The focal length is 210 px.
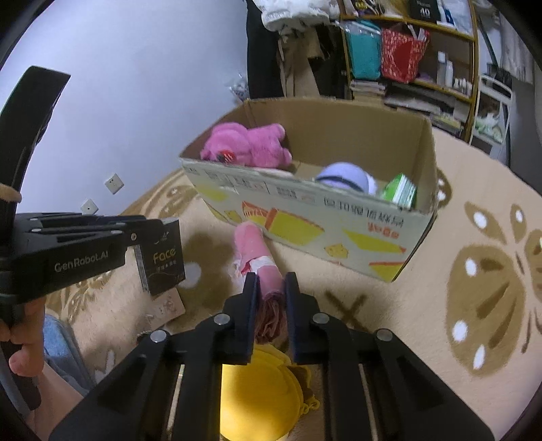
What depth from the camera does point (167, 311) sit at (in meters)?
0.20

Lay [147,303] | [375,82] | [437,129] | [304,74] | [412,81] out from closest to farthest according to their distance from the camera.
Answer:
[147,303] → [437,129] → [412,81] → [375,82] → [304,74]

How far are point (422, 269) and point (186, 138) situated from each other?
123.0 centimetres

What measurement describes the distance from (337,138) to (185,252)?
248mm

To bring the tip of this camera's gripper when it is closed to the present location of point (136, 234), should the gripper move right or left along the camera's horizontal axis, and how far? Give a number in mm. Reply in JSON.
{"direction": "left", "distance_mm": 97}

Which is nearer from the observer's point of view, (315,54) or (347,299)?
(347,299)

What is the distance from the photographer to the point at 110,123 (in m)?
0.72

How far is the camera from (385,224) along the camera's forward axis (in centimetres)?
12.2

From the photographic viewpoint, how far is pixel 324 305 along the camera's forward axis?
7.28 inches

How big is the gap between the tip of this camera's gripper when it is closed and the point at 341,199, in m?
0.07

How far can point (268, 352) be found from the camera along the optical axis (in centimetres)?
14.5

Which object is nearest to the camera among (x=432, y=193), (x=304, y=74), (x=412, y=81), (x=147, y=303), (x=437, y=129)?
(x=432, y=193)

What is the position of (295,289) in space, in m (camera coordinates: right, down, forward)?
(0.012, 0.032, 0.100)

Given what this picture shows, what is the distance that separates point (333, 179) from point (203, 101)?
44.03 inches

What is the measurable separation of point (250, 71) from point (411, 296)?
1.18 m

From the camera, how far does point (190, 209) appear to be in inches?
12.33

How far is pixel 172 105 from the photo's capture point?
2.966ft

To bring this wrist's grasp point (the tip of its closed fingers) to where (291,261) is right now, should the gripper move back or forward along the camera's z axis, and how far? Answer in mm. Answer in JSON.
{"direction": "forward", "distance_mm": 94}

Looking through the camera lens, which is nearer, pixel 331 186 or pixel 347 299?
pixel 331 186

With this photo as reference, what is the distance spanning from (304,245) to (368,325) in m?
0.10

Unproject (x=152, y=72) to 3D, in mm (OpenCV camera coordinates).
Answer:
(-602, -776, 721)

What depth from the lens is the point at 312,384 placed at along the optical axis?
140 mm

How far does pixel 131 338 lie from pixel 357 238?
27.6 centimetres

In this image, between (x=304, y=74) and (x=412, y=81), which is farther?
(x=304, y=74)

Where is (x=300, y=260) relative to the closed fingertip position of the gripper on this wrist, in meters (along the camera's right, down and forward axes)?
(0.032, 0.001, 0.092)

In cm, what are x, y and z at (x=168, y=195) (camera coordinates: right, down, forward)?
(-20.0, -5.8, 37.4)

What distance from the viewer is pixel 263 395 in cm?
10.8
